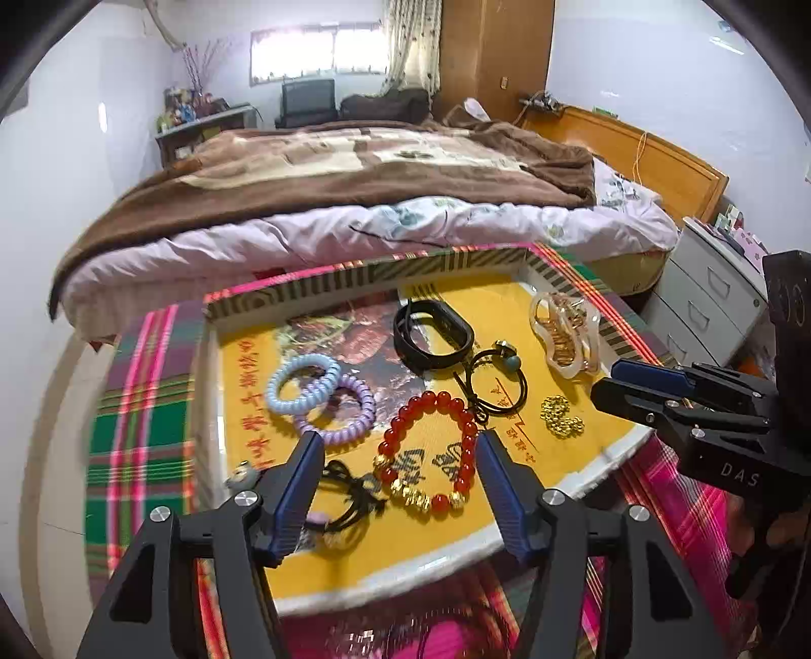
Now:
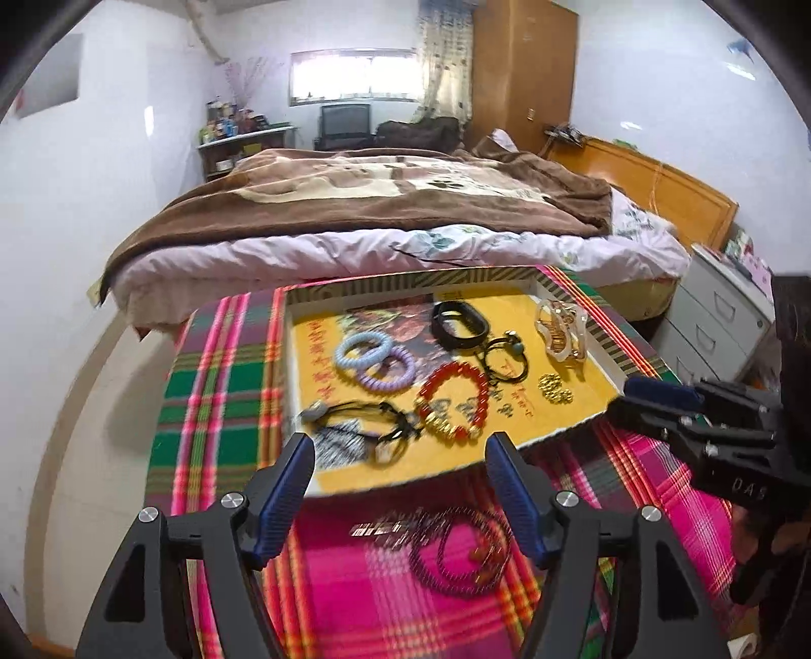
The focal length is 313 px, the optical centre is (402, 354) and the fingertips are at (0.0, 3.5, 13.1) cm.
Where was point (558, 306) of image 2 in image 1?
[562, 302]
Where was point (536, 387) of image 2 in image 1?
[538, 417]
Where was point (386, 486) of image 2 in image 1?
[340, 606]
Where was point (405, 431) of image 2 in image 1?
[363, 507]
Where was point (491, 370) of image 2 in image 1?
[478, 399]
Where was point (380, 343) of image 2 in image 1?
[326, 370]
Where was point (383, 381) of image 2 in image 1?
[330, 428]
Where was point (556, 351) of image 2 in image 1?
[562, 363]
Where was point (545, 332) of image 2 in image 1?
[544, 335]
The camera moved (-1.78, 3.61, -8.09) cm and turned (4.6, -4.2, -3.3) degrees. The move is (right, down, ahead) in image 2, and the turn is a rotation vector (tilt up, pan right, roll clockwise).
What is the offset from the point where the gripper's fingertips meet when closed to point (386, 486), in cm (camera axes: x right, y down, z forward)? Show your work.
Match in image 1: (340, 606)
Lens distortion: too large to triangulate
Depth by eye ≈ 17.3 cm
Right of the camera ≈ -0.9 cm
Down from the camera ≈ 7.8 cm
From the fingertips = (right, down, depth) − fingertips = (-0.9, 7.8, 17.3) − (0.0, 3.5, 13.1) = (-0.9, 4.3, 4.2) cm
Would the fingertips close on that exact spot? no
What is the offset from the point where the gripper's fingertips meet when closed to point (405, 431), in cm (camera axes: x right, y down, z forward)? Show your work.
Match in image 1: (363, 507)
Lens distortion: too large to triangulate
Depth by eye ≈ 23.1 cm
Right of the camera = (x − centre x) × depth / focal length = (405 − 402) × 23.1 / 313 = 0.2 cm
Down from the camera = (y − centre y) × depth / focal length = (431 − 354) × 23.1 / 313 = 5.7 cm
From the fingertips = (right, down, depth) − fingertips = (0.2, 5.7, 23.1) − (0.0, 3.5, 13.1) = (0.2, 2.2, 10.0) cm
Would the fingertips close on that exact spot? no
